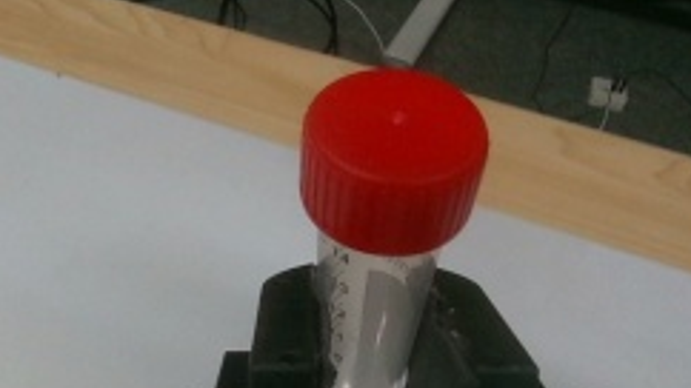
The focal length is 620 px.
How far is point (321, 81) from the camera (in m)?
0.33
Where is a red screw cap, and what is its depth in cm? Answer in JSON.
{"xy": [395, 138], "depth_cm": 5.5}
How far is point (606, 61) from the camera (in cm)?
136.2
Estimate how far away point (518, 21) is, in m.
1.45
